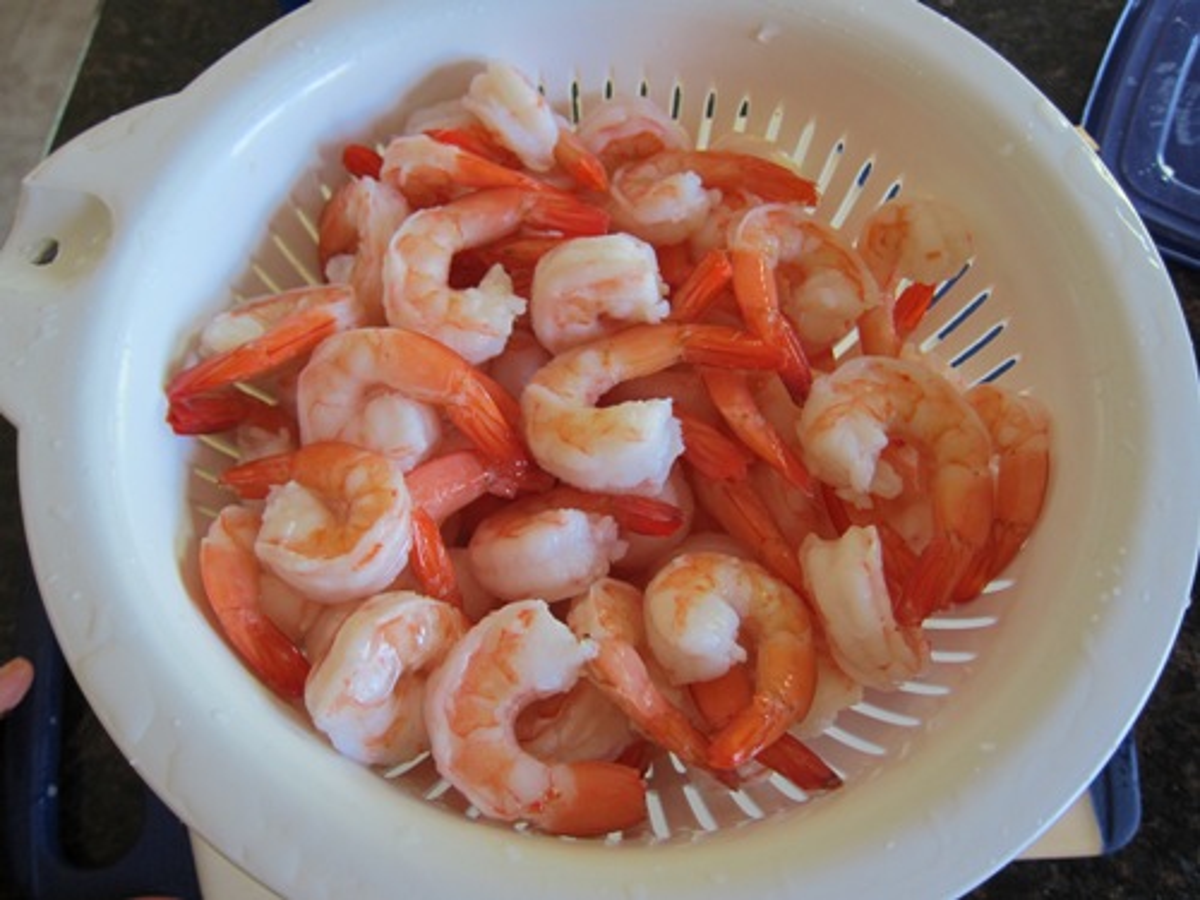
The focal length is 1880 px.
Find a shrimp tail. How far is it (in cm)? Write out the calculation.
Location: (596, 800)
Edge pixels: (536, 822), (644, 783)
Size in the image = sqrt((644 - 536)^2 + (822 - 783)^2) = 115 px
True size: about 2.6 cm
Depth = focal length * true size / size in the image = 1880 * 2.6 / 115 = 42.5 cm
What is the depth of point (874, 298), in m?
0.47
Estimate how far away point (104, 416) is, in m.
0.44
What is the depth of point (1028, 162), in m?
0.46
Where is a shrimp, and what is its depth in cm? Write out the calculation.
Location: (939, 442)
Edge pixels: (850, 361), (963, 570)
Size in the image = sqrt((963 - 850)^2 + (570 - 361)^2) = 238 px
True size: about 5.6 cm
Depth = focal length * true size / size in the image = 1880 * 5.6 / 238 = 44.2 cm
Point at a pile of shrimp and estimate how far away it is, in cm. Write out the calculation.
Location: (598, 459)
Edge pixels: (181, 430), (1045, 445)
Size in the image = sqrt((1045 - 181)^2 + (445 - 430)^2) = 864 px
True size: about 20.9 cm
Depth = focal length * true size / size in the image = 1880 * 20.9 / 864 = 45.5 cm
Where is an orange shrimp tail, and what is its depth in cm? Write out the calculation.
Location: (258, 354)
Edge pixels: (166, 394), (337, 318)
Size in the image = sqrt((337 - 166)^2 + (394 - 318)^2) = 187 px
True size: about 4.6 cm
Depth = focal length * true size / size in the image = 1880 * 4.6 / 187 = 46.2 cm
